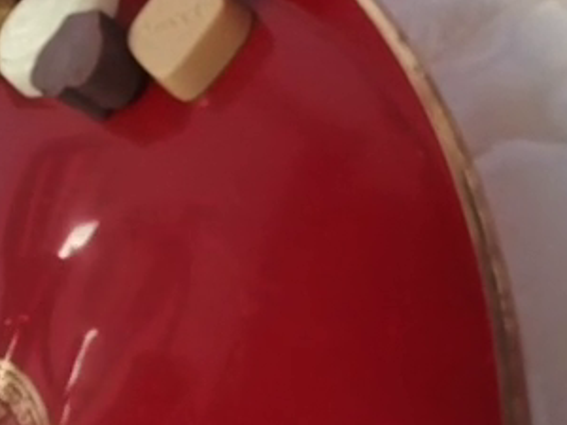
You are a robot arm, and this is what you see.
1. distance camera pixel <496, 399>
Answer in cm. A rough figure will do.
15
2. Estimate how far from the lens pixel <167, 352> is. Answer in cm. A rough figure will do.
19
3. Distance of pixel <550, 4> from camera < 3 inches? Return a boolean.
false
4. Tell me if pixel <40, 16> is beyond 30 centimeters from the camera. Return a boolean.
false
